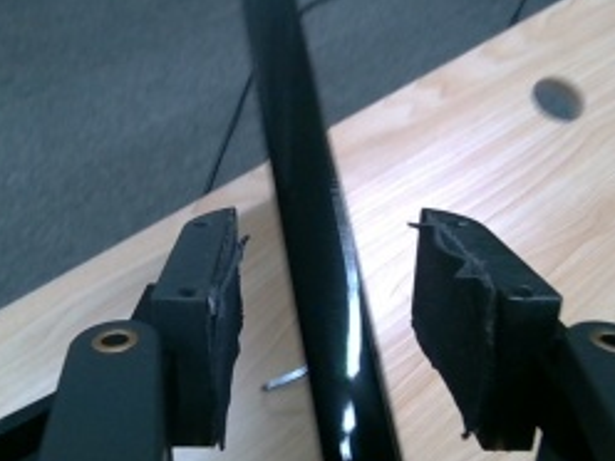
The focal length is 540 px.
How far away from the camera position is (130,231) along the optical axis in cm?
107.3

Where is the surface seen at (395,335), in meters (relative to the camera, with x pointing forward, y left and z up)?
(0.392, -0.063, -0.077)

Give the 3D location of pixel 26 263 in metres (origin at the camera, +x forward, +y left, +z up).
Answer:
(1.009, 0.549, -0.065)

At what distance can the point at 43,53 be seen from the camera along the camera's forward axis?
120.3cm

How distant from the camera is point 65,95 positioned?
1.168m

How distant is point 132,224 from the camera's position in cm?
108.0

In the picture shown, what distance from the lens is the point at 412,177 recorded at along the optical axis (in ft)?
1.477

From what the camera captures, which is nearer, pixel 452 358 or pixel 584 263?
pixel 452 358

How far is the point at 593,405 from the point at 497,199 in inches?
16.17

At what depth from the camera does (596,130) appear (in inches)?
19.67

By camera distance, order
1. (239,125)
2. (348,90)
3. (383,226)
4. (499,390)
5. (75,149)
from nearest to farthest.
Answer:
(499,390), (383,226), (75,149), (239,125), (348,90)

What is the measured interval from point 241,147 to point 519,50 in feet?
2.444

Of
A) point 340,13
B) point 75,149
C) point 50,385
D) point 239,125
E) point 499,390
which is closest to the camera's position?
point 499,390

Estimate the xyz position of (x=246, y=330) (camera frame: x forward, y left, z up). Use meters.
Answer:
(0.377, 0.043, -0.071)

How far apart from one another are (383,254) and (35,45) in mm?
1137

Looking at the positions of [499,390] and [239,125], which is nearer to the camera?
[499,390]

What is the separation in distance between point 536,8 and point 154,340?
1.665 meters

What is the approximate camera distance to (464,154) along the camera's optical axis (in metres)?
0.467

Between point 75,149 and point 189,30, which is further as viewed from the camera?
point 189,30

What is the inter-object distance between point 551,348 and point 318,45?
1337 millimetres

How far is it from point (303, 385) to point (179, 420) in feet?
0.988

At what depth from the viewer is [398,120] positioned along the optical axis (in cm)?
47.1

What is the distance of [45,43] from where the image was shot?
121.4 cm
